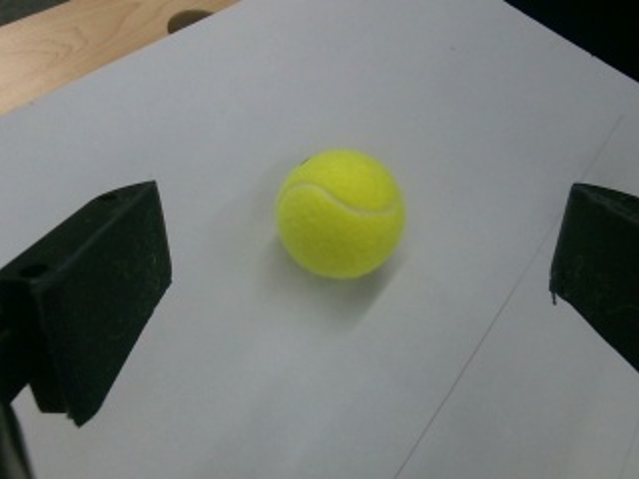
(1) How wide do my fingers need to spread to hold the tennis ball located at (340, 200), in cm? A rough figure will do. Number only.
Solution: 6
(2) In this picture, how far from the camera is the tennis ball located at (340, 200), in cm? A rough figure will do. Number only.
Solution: 20
